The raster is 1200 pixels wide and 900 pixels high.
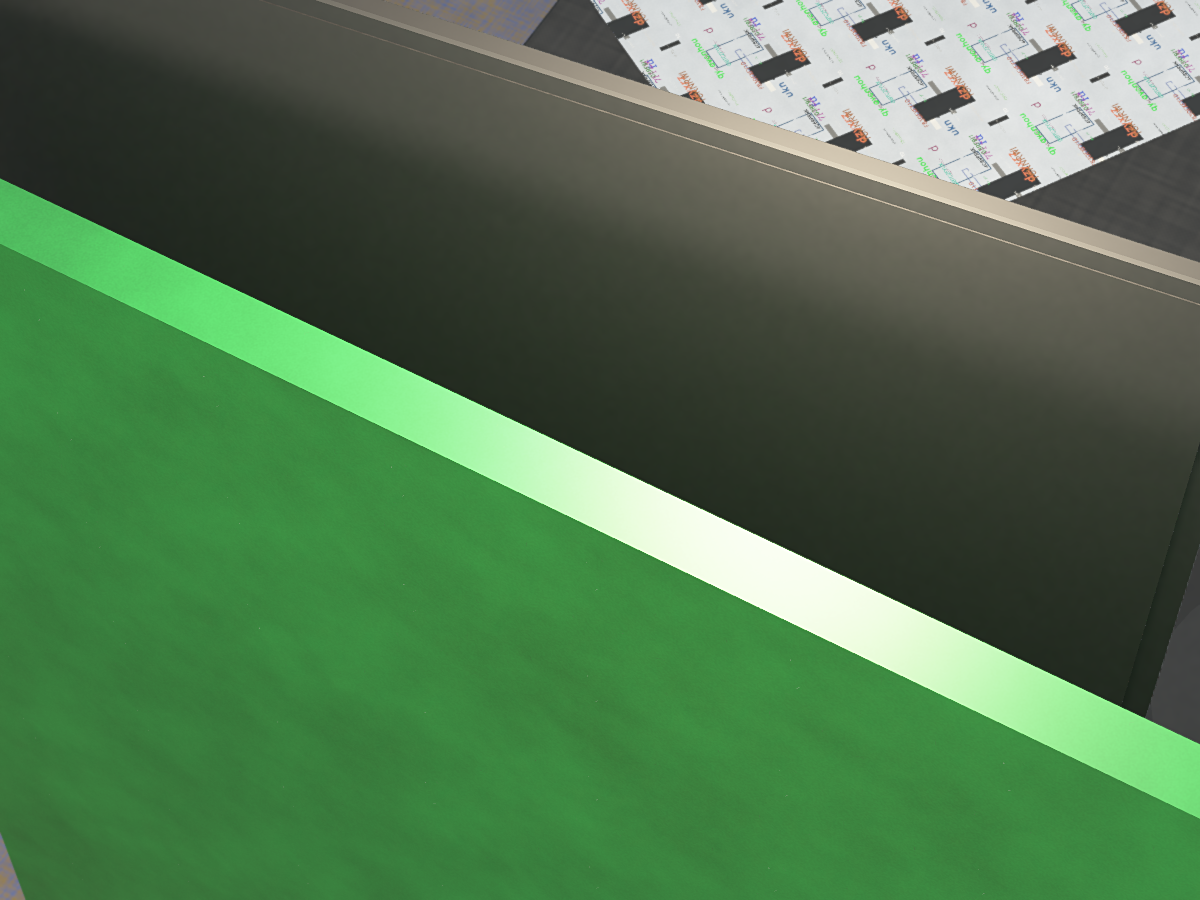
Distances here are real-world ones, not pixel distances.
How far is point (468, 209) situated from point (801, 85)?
48.4 centimetres

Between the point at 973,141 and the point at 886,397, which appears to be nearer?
the point at 886,397

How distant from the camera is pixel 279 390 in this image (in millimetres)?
844

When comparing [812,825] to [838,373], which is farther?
[838,373]

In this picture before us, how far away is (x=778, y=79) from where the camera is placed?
4.625 ft

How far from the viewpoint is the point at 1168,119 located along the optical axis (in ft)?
4.58

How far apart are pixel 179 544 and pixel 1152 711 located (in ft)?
1.47

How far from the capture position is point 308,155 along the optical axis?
0.97 m

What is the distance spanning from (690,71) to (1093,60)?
19.4 cm

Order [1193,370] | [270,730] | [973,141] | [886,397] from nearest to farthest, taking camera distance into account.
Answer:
1. [1193,370]
2. [886,397]
3. [270,730]
4. [973,141]

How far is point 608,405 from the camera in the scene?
101.2 cm

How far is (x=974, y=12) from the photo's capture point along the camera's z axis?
1.43 metres

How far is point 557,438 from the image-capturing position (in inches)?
41.02

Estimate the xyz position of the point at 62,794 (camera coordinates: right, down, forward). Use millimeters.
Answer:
(-220, 141, 1209)

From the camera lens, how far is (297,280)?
1.03 meters

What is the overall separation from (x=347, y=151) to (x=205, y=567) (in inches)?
5.64

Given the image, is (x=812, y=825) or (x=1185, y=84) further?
(x=1185, y=84)

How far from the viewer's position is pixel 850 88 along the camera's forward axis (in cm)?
140.7

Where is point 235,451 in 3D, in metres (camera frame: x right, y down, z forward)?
(-0.110, 0.000, 0.888)

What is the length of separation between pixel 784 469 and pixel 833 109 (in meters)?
0.44

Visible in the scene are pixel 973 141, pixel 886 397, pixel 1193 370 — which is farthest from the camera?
pixel 973 141

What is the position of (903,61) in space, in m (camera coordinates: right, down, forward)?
(0.146, -0.186, 1.416)

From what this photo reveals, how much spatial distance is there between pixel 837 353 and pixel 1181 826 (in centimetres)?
22.4
